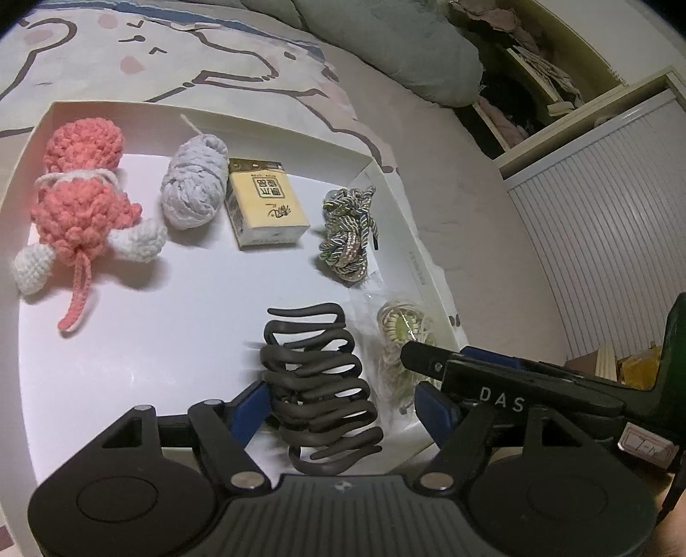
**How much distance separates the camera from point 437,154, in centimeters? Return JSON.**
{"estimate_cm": 63.6}

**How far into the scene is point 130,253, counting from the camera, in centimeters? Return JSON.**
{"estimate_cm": 14.5}

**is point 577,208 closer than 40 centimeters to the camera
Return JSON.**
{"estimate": false}

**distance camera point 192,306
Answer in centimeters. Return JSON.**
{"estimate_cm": 18.9}

